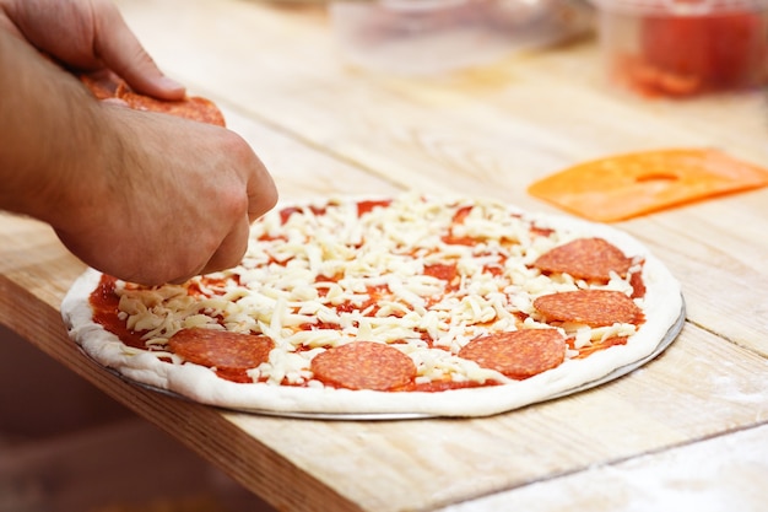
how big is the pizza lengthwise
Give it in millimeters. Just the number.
325
